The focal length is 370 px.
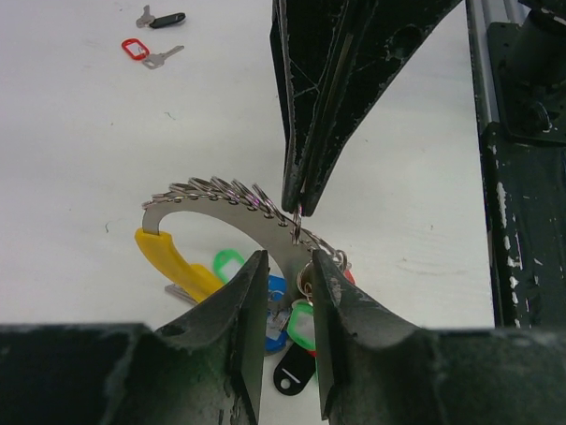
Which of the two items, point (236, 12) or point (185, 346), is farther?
point (236, 12)

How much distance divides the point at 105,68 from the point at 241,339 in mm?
441

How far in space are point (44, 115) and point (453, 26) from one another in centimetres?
48.7

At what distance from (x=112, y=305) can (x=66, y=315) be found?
0.032m

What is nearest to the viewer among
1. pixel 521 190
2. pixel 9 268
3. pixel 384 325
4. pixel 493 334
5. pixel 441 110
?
pixel 493 334

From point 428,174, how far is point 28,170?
0.366 m

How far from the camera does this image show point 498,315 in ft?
0.830

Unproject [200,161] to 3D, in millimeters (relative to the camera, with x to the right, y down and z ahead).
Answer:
(-76, -47, 339)

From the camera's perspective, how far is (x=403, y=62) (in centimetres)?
9.9

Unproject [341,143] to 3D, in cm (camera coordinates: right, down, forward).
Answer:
(2.0, -2.3, 12.2)

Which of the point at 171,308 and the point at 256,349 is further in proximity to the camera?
the point at 171,308

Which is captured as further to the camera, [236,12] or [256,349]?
[236,12]

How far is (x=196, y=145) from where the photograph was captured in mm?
351

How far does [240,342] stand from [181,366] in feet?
0.098

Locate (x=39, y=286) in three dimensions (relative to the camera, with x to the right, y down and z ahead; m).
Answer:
(-0.182, 0.056, 0.277)

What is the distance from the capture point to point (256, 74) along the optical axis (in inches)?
16.05

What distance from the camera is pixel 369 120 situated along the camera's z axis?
14.28 inches

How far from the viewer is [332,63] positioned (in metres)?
0.102

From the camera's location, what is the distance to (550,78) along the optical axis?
34.9cm

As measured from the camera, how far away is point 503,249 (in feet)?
0.916

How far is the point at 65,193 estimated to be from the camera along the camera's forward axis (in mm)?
324

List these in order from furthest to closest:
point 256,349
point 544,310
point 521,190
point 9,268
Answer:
1. point 521,190
2. point 9,268
3. point 544,310
4. point 256,349

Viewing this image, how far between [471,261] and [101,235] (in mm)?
294
